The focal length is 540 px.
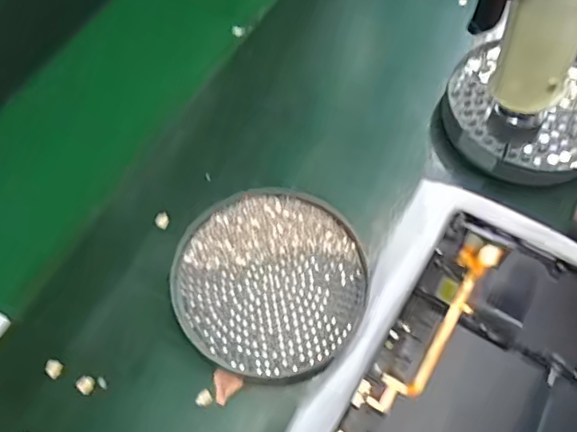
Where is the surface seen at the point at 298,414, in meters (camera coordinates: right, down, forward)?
(0.006, 0.109, 0.297)

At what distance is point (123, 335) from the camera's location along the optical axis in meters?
0.320

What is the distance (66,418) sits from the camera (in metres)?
0.299

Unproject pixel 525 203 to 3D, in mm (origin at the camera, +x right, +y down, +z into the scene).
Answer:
(160, -8, 371)

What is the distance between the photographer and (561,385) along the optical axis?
30.3 centimetres

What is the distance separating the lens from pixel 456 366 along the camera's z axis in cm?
31.0

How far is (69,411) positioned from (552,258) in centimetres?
29.8

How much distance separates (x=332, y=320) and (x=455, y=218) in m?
0.103

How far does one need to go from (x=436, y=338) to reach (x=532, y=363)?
54mm

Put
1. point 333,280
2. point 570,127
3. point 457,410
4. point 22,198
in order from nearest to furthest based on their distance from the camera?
point 457,410, point 333,280, point 570,127, point 22,198

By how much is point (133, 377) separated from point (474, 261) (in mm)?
215

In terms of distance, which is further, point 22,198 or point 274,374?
point 22,198

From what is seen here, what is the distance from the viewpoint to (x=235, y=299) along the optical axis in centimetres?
32.3

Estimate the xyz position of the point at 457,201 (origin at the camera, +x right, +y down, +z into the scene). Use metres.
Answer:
(0.109, -0.009, 0.353)

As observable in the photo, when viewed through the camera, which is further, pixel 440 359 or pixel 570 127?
pixel 570 127

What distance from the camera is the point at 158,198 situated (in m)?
0.361

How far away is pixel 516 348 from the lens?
313mm

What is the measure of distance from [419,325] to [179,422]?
147mm

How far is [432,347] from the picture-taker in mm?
314

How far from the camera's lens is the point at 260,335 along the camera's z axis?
0.313 meters

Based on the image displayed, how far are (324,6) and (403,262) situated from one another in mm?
255

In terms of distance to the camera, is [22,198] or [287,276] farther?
[22,198]

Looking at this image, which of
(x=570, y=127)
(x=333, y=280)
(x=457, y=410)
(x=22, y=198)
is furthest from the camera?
(x=22, y=198)
